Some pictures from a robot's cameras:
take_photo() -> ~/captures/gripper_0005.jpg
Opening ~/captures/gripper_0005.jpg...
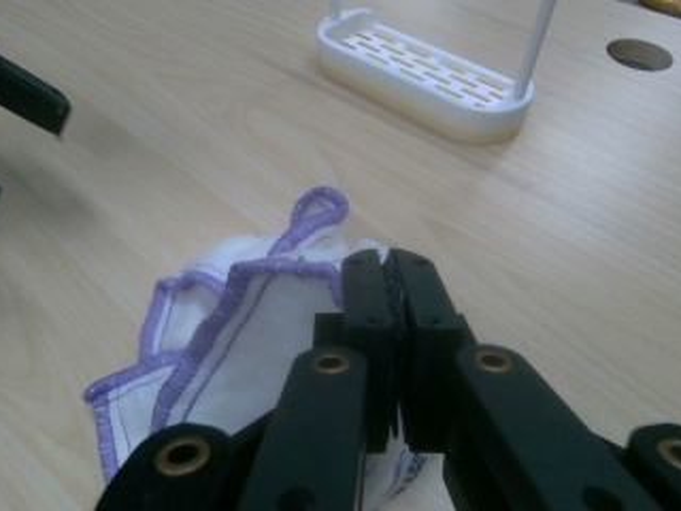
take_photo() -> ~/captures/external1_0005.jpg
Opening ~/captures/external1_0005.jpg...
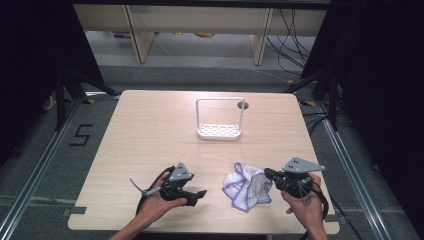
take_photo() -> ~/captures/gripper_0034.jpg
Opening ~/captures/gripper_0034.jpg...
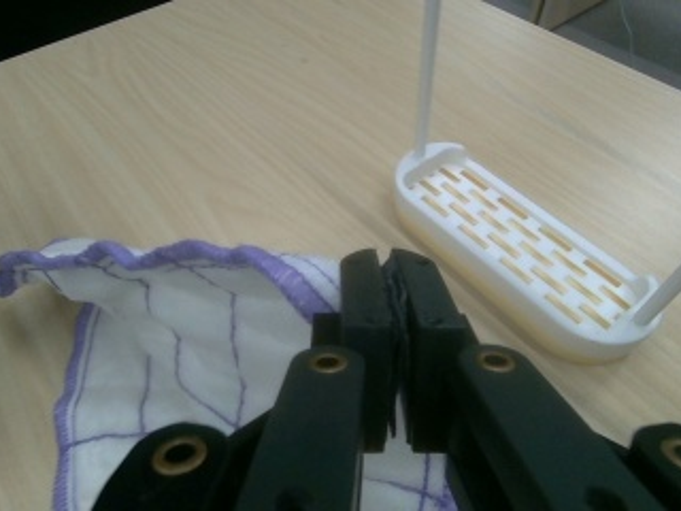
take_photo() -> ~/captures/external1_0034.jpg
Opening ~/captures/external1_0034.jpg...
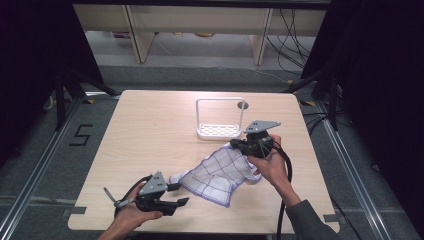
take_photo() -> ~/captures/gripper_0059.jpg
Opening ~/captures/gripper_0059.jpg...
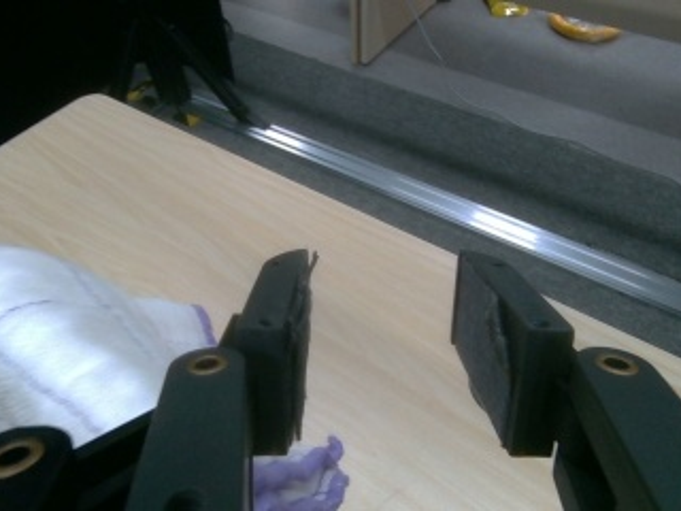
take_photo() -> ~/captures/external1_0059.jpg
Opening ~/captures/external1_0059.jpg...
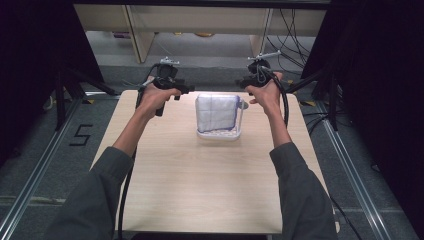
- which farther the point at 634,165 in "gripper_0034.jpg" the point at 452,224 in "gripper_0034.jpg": the point at 634,165 in "gripper_0034.jpg"
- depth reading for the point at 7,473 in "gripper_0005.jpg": 17.8 centimetres
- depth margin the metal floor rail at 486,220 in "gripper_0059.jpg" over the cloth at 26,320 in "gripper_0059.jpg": 107.8 centimetres
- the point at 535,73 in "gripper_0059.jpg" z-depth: 161.7 centimetres
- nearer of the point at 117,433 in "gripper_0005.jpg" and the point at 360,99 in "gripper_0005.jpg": the point at 117,433 in "gripper_0005.jpg"
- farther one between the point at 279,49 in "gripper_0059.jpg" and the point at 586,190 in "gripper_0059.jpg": the point at 279,49 in "gripper_0059.jpg"
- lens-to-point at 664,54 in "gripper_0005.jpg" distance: 37.1 centimetres
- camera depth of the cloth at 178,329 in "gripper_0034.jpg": 23.6 centimetres
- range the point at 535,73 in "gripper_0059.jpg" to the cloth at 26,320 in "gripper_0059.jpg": 180.0 centimetres
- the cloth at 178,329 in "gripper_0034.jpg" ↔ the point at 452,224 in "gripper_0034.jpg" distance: 15.9 centimetres
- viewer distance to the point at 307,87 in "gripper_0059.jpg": 160.3 centimetres
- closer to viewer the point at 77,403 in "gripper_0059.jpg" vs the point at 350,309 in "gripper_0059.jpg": the point at 77,403 in "gripper_0059.jpg"
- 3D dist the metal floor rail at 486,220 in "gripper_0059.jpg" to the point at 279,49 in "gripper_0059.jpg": 107.1 centimetres
